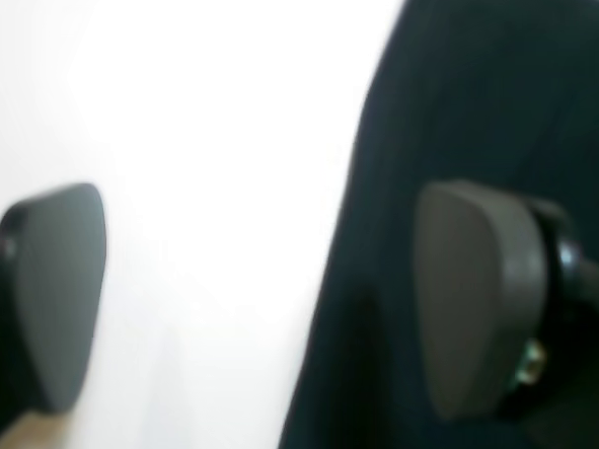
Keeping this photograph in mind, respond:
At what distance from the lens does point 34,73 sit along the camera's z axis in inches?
6.95

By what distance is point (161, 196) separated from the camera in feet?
0.567

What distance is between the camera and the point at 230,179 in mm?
178

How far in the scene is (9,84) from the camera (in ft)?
0.572
